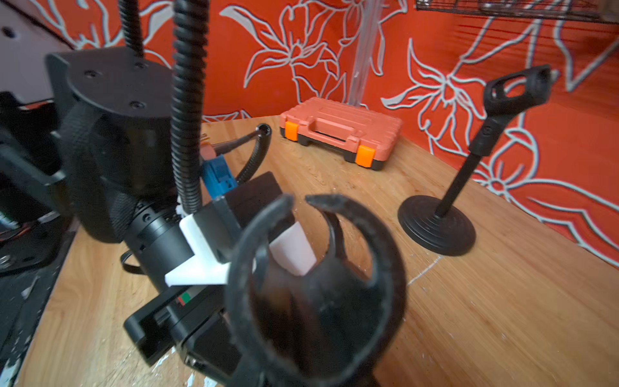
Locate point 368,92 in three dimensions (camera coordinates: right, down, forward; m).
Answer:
(0.231, -0.316, 0.763)

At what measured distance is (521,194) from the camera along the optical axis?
0.435 meters

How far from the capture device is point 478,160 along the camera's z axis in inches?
11.00

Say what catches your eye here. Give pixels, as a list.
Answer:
- black C-shaped microphone clip (243, 287)

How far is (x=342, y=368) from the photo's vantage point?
0.051 metres

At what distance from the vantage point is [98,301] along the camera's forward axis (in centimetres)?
23.6

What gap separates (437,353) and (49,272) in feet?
1.460

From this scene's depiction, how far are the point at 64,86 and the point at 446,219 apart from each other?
0.436 m

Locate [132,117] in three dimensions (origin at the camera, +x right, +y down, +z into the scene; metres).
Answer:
(-0.086, -0.034, 0.109)

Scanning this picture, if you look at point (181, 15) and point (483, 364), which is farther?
point (483, 364)

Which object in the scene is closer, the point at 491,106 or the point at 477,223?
the point at 491,106

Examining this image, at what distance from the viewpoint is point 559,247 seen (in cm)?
34.6

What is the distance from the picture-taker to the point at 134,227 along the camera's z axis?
0.498 ft

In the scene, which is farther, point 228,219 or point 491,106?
point 491,106

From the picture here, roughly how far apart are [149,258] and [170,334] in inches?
1.91

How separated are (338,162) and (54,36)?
427 mm

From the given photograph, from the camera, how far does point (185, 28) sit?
6.6 centimetres

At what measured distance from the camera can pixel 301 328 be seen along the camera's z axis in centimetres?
7.0
